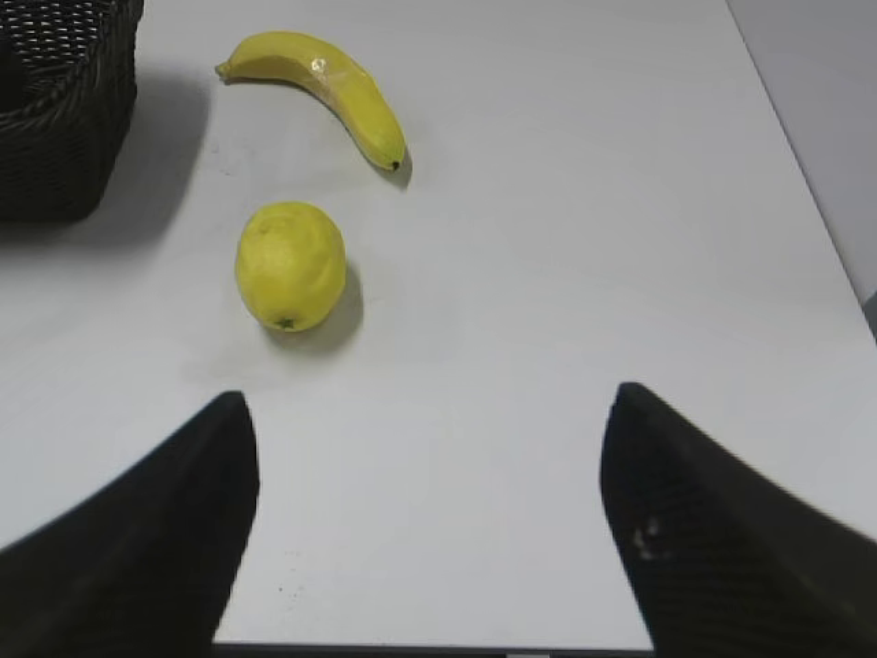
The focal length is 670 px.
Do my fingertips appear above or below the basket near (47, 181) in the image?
below
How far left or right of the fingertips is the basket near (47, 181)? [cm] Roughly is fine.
left: 23
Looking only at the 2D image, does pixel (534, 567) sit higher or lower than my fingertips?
lower
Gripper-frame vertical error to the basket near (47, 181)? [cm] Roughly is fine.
down: 3
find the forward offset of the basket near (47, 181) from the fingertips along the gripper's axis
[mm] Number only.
307
